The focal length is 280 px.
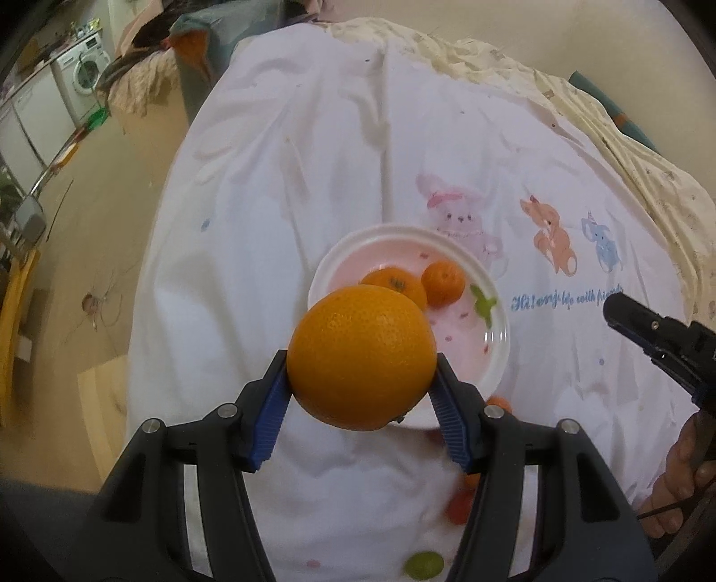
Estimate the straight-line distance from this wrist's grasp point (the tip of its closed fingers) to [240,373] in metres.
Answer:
0.114

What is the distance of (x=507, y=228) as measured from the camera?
324mm

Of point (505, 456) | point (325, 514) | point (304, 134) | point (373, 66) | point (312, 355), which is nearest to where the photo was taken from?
point (505, 456)

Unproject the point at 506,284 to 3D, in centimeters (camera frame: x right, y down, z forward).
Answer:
(17.0, -0.3, 28.9)

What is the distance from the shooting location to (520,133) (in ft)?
1.497

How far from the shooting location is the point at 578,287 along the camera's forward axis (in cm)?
30.8

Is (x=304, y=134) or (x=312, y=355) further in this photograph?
(x=304, y=134)

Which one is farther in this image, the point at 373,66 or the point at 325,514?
the point at 373,66

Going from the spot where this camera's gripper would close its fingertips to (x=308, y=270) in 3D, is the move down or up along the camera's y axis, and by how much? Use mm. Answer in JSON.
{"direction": "up", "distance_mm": 50}

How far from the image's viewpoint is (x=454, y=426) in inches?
2.95

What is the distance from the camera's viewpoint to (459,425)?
0.233 feet

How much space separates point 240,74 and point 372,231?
1.030ft

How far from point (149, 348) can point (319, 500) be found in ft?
0.633

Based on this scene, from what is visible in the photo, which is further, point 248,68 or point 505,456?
point 248,68

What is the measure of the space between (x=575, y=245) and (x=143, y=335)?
1.888 feet

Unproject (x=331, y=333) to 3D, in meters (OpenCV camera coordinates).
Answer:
(-0.009, 0.015, 0.090)

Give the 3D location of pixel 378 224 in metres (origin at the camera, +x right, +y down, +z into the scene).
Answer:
(0.018, -0.063, 0.270)

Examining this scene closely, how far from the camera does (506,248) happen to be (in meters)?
0.310

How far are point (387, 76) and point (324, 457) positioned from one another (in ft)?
1.798

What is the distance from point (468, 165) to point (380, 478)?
0.414m

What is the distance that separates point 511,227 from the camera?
32.6cm

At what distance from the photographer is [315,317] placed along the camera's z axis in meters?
0.098

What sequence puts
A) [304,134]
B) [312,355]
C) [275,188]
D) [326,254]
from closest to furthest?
[312,355] → [326,254] → [275,188] → [304,134]

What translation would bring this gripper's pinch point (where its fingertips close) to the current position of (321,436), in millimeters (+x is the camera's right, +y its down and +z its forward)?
(-29, 81, 60)

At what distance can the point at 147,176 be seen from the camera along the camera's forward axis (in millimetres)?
658

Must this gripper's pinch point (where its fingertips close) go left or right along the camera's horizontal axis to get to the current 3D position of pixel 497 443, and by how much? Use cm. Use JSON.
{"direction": "right", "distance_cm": 3.7}

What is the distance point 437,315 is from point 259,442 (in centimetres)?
22.9
